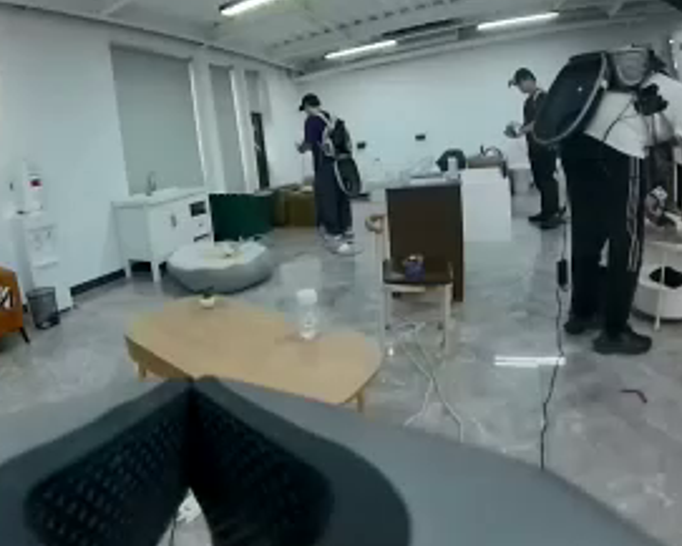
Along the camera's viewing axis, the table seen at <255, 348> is 1.21m out.
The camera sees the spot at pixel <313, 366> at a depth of 1.11m.
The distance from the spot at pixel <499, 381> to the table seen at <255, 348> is 1.12m.
